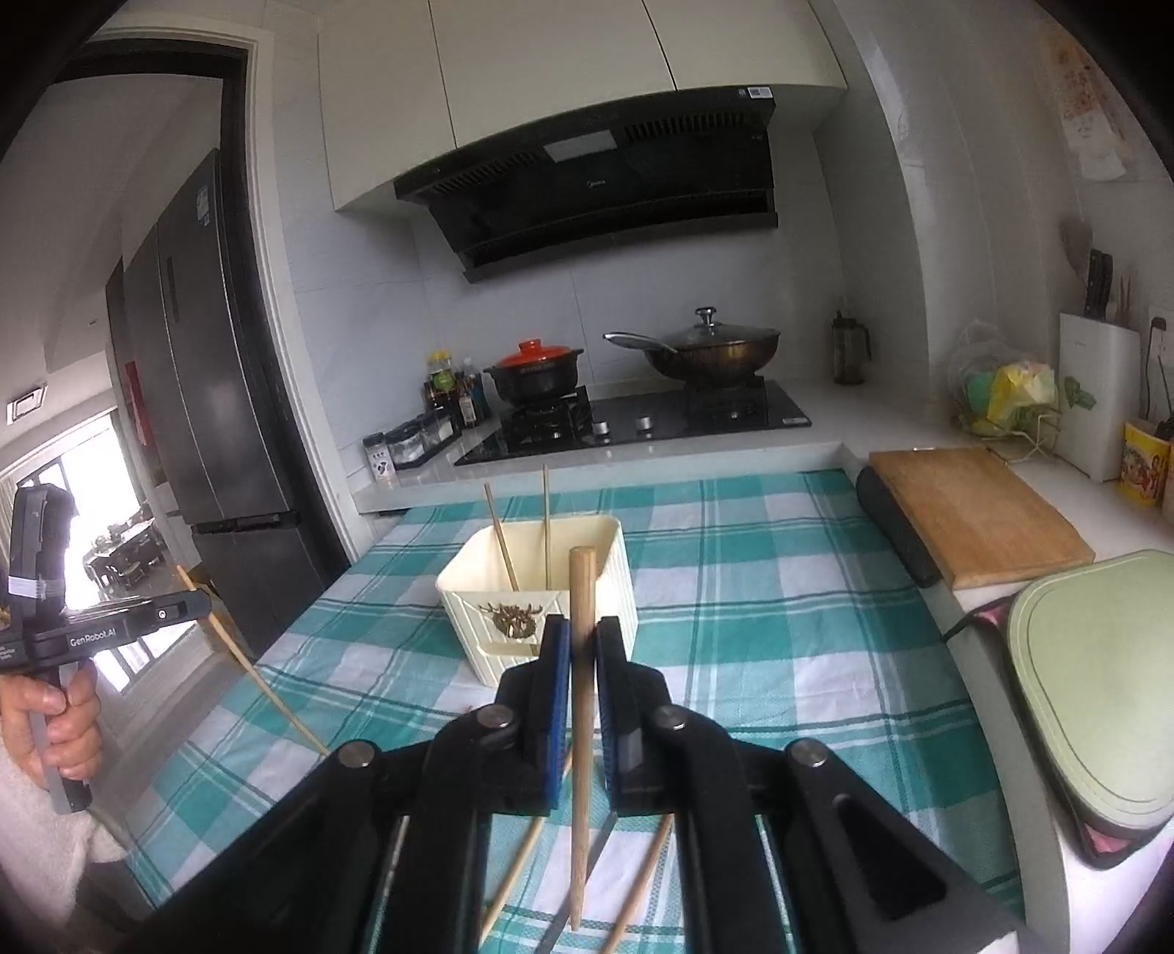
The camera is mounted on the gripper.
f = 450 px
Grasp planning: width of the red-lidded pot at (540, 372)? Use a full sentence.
Width-wise, the red-lidded pot at (540, 372) comes in at 21.1 centimeters.
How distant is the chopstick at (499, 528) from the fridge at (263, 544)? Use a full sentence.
distance from the fridge at (263, 544) to the chopstick at (499, 528) is roughly 104.8 centimeters
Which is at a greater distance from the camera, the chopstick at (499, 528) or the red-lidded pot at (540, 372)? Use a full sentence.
Of the two, the chopstick at (499, 528) and the red-lidded pot at (540, 372), the farther is the red-lidded pot.
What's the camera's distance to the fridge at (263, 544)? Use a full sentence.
The camera sees the fridge at (263, 544) at a depth of 109.4 centimeters.
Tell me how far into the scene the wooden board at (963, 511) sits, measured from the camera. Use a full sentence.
In this image, the depth of the wooden board at (963, 511) is roughly 36.8 centimeters.
